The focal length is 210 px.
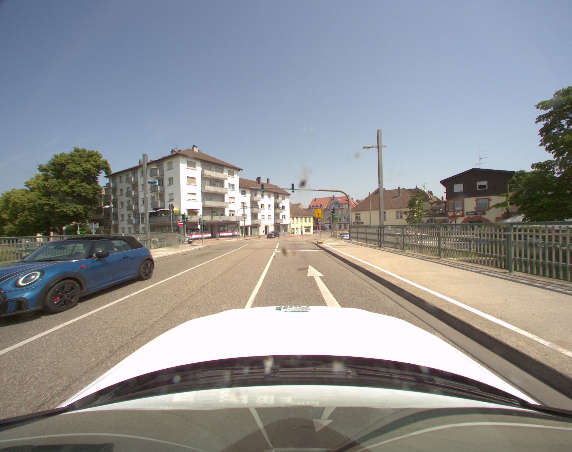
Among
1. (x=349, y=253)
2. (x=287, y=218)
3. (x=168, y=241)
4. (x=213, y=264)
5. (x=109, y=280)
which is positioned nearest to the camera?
(x=109, y=280)

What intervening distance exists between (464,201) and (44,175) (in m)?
75.3

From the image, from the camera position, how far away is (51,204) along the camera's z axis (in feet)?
120

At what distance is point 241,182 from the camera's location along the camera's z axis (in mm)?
53104

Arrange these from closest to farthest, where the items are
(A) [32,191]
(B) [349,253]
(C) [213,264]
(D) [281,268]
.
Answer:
(D) [281,268], (C) [213,264], (B) [349,253], (A) [32,191]

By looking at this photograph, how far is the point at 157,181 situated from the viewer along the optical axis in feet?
133

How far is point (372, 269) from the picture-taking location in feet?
22.2

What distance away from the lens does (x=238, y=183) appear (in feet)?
156

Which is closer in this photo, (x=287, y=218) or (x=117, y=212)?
(x=117, y=212)

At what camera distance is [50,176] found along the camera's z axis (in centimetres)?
3992

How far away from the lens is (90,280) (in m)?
4.81

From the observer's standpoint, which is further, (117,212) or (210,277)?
(117,212)

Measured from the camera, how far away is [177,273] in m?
7.54

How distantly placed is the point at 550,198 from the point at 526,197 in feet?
7.58

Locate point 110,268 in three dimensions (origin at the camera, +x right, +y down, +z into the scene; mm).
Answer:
(-4504, 1080, 5361)

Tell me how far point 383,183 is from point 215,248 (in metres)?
13.7

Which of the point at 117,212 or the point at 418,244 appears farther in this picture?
the point at 117,212

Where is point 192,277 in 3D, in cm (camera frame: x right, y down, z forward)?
(-306, 163, 674)

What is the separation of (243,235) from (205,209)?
13469 mm

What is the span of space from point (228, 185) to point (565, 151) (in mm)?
44604

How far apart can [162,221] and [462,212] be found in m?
52.0

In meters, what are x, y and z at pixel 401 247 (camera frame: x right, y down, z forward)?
(5.63, 1.12, 10.84)

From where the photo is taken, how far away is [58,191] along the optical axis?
3797 cm
